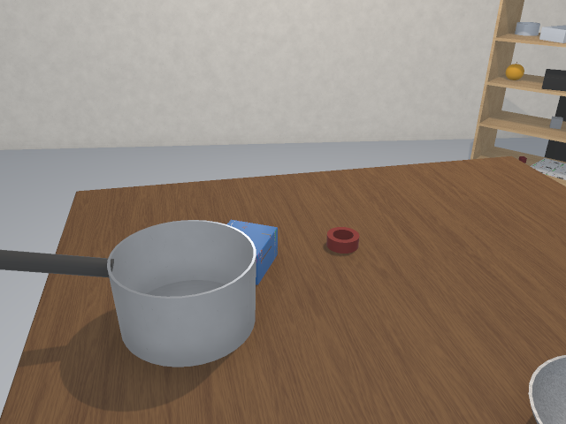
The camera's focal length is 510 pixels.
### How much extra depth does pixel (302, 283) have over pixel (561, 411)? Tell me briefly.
About 19.9 cm.

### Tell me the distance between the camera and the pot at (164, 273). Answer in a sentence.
It's roughly 67.9 cm from the lens.

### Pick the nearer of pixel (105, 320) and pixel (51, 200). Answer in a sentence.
Pixel (105, 320) is in front.

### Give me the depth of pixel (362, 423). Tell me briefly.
About 49.3 cm from the camera.

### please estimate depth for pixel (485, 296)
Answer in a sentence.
Its depth is about 67.9 cm.

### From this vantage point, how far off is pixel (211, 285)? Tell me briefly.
Approximately 68.6 cm.

